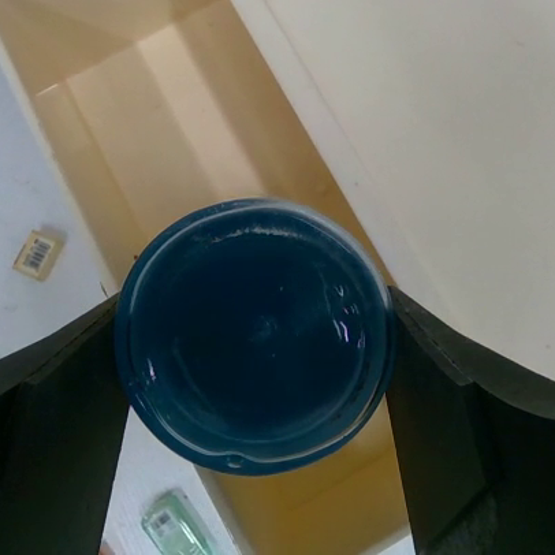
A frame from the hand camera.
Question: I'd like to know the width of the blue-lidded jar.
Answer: 6.1 centimeters

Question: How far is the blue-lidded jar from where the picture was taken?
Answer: 11.9 centimeters

